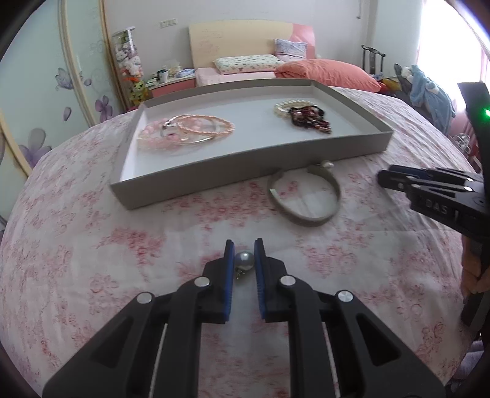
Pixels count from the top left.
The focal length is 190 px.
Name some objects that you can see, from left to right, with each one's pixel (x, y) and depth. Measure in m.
- pink beaded bracelet: [152, 137], 0.225 m
- silver bangle: [169, 123], 0.217 m
- pink nightstand: [173, 85], 1.477 m
- white patterned pillow: [227, 65], 1.393 m
- pink beaded bracelet: [230, 127], 0.227 m
- white grey tray: [262, 143], 0.208 m
- white pearl bracelet: [281, 109], 0.250 m
- white patterned pillow: [286, 50], 1.582 m
- dark red beaded bracelet: [308, 116], 0.233 m
- silver bangle: [322, 170], 0.171 m
- coral pillow: [331, 73], 0.927 m

